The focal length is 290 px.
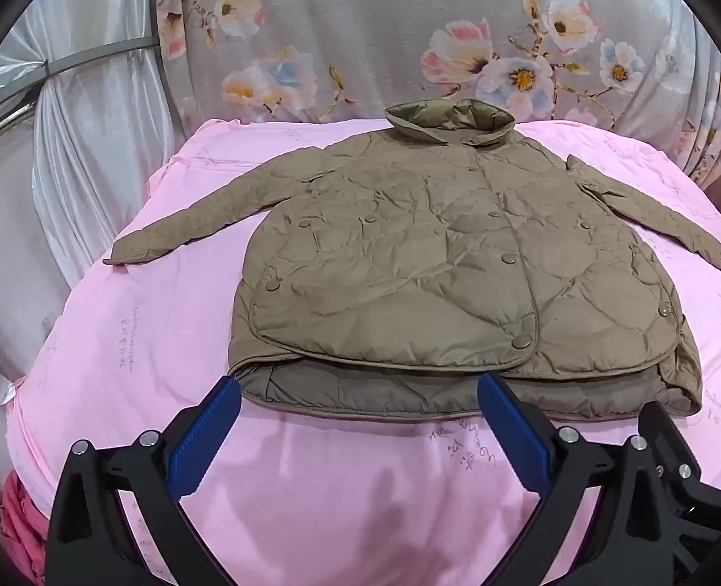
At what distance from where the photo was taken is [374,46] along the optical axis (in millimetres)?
493

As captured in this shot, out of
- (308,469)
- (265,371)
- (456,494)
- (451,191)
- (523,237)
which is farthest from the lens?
(451,191)

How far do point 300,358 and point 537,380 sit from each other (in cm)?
16.3

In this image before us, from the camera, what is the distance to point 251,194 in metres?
0.431

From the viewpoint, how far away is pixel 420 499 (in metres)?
0.143

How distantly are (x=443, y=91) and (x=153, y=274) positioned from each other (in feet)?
2.400

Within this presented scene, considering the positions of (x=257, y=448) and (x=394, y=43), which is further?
(x=394, y=43)

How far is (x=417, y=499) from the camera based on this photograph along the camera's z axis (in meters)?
0.143

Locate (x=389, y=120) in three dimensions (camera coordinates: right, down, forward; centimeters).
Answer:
(5.8, -33.6, 49.3)

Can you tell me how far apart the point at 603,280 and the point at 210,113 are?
38.44 inches

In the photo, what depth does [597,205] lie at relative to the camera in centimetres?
30.4

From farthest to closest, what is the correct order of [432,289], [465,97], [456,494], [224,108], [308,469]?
1. [224,108]
2. [465,97]
3. [432,289]
4. [308,469]
5. [456,494]

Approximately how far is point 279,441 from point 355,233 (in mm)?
218

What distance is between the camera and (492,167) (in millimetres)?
413

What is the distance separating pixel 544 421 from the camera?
0.070m

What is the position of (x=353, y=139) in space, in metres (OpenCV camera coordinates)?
(-0.013, -0.314, 0.535)

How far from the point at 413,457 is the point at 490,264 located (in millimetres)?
161

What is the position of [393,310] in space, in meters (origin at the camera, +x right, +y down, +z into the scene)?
(0.023, 0.012, 0.199)

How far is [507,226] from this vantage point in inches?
10.35

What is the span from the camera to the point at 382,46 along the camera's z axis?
0.491 m

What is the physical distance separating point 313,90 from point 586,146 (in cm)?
72.5

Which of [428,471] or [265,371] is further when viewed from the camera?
[265,371]

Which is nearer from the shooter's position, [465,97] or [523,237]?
[523,237]
